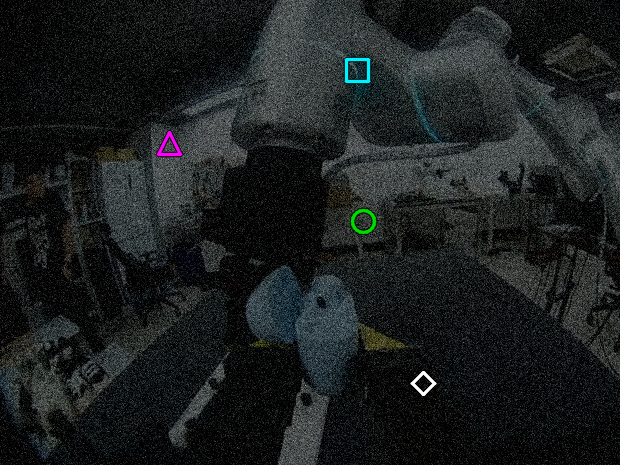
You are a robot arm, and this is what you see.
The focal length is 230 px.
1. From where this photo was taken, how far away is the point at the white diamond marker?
0.2 feet
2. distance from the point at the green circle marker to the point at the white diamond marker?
9.9 feet
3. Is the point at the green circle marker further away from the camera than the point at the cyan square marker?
Yes
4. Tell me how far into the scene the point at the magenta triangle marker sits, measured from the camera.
10.7 feet
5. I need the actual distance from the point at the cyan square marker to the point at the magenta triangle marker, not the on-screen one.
13.7 feet
